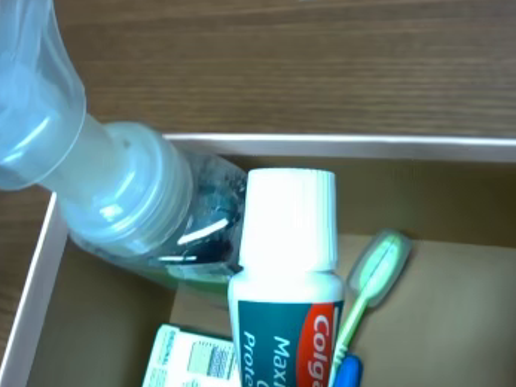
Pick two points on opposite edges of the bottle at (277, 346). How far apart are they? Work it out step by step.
True size ≈ 1.6 cm
Edges: (235, 346), (332, 346)
Size in the image = 332 - 235 = 97 px
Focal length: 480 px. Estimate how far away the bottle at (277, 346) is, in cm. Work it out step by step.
Distance from the camera = focal length * true size / size in the image = 480 * 1.6 / 97 = 7.9 cm
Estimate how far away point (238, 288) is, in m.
0.080
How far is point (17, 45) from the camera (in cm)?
11.8
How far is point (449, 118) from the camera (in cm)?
25.6
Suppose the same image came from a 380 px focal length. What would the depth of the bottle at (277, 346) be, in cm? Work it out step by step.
Distance from the camera = focal length * true size / size in the image = 380 * 1.6 / 97 = 6.3 cm
